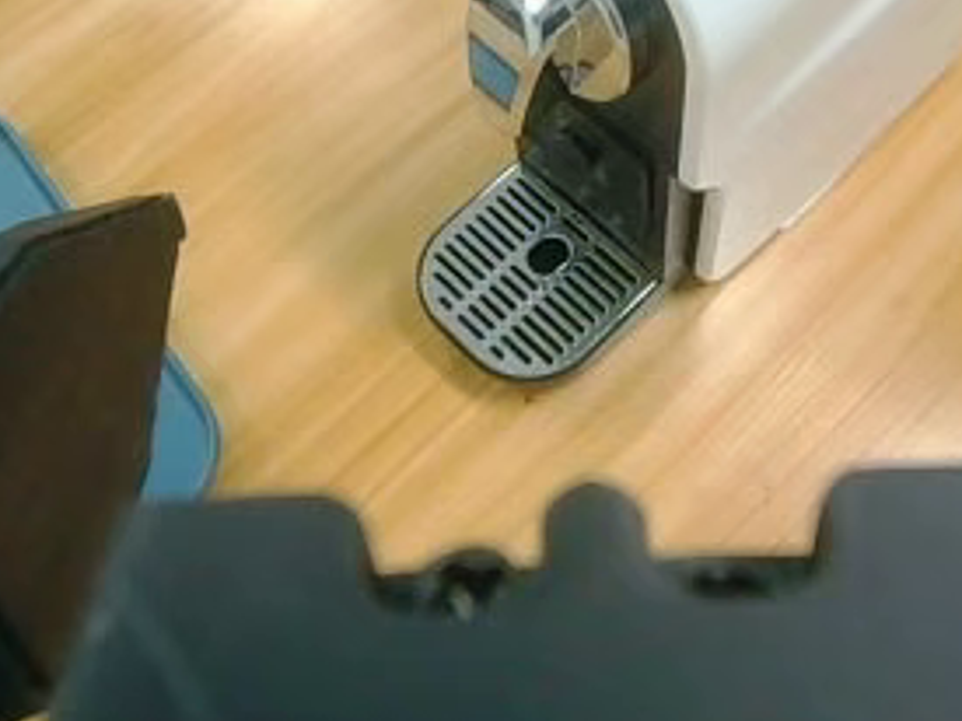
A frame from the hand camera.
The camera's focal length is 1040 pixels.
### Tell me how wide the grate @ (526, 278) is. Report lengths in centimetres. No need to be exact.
Approximately 8 centimetres.

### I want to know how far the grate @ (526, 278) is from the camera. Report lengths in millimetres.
Approximately 420 millimetres.

